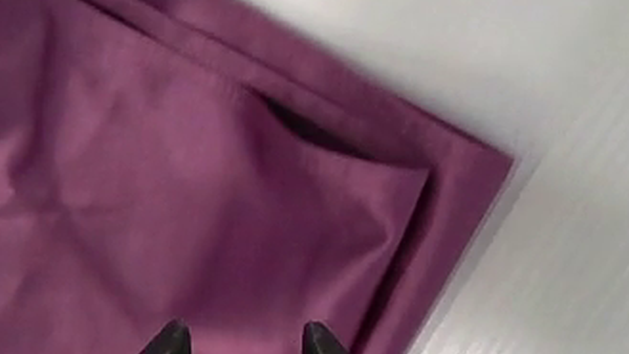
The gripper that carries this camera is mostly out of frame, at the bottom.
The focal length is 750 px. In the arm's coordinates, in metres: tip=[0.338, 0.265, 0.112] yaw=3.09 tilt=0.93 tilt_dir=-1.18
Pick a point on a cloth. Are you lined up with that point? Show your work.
Cloth: pixel (109, 154)
Where the gripper would land, going straight down: (386, 294)
Gap right in the image ≈ -0.105 m
Gap up in the image ≈ 0.044 m
Image right, in the arm's axes = (cos(yaw), sin(yaw)) = (cos(3.09), sin(3.09)) = (-0.999, 0.052)
Image up, in the arm's axes = (-sin(yaw), cos(yaw)) = (-0.052, -0.999)
Move = gap right × image right + gap up × image up = -0.105 × (-0.999, 0.052) + 0.044 × (-0.052, -0.999) = (0.103, -0.049) m
Target = tip + move = (0.338, 0.265) + (0.103, -0.049) = (0.441, 0.216) m
Length of the move = √(0.103² + (-0.049)²) = 0.114 m
Lined up (within 0.02 m)? 0.114 ≥ 0.02, so no
